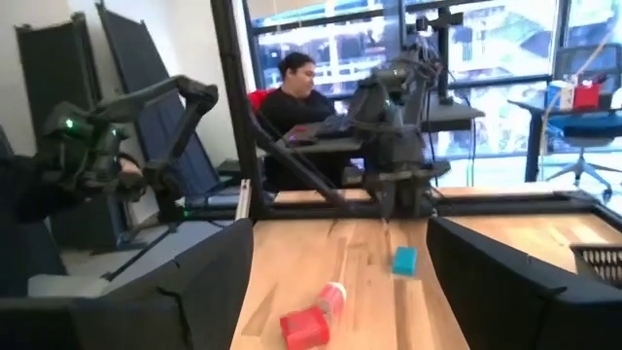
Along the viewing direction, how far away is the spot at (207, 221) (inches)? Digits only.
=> 32.3
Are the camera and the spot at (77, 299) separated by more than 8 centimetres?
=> no
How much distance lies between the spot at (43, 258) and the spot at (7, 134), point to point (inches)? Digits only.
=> 42.6
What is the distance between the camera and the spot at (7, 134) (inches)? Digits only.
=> 88.4
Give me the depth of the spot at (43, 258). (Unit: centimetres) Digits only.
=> 182.6
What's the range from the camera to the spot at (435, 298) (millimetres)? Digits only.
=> 458
